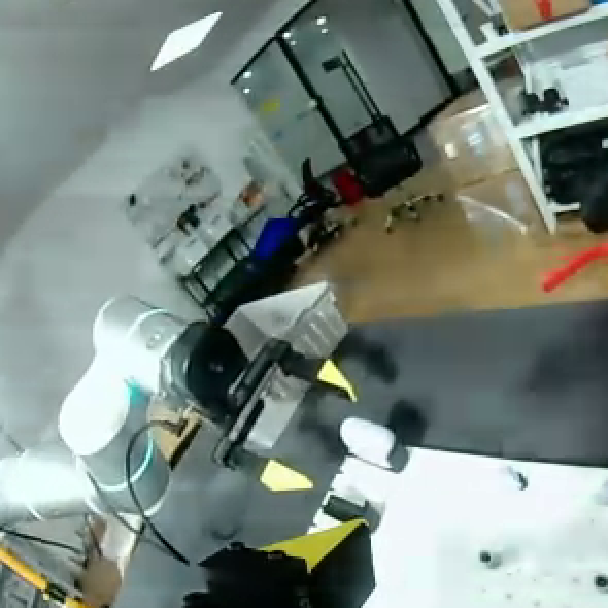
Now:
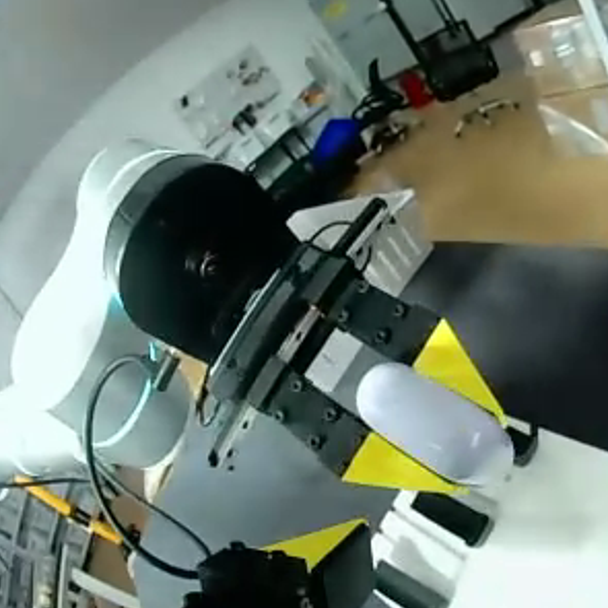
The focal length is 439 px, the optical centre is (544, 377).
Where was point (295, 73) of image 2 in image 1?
[234, 173]
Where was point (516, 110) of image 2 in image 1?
[439, 201]
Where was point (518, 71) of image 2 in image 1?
[437, 163]
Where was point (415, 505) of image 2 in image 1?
[329, 505]
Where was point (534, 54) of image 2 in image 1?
[449, 147]
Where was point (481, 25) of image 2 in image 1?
[405, 118]
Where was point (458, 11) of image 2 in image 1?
[383, 106]
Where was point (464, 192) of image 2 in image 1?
[396, 285]
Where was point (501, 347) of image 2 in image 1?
[395, 393]
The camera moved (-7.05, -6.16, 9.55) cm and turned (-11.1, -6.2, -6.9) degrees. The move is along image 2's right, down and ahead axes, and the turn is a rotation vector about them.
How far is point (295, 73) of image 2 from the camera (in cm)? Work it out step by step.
Same point in image 1: (234, 173)
Lens distortion: too large to triangulate
Depth ≈ 288.1 cm
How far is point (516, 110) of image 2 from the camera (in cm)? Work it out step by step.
Same point in image 1: (439, 201)
Lens distortion: too large to triangulate
Depth ≈ 274.5 cm
